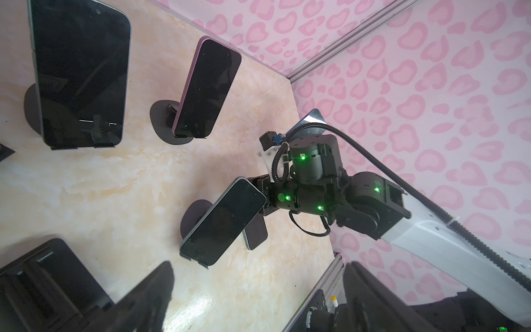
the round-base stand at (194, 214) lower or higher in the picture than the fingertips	higher
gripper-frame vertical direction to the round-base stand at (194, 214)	down
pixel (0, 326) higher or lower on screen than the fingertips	lower
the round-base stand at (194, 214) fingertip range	27 cm
